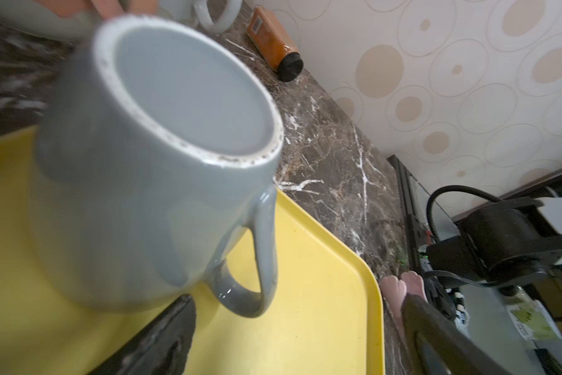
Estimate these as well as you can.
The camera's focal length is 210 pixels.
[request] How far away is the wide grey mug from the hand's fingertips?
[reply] 8.3 cm.
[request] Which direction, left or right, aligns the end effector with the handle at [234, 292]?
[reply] Left.
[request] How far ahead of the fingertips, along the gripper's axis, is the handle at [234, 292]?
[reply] 1.9 cm.
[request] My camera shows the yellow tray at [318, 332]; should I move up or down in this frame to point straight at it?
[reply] Down.
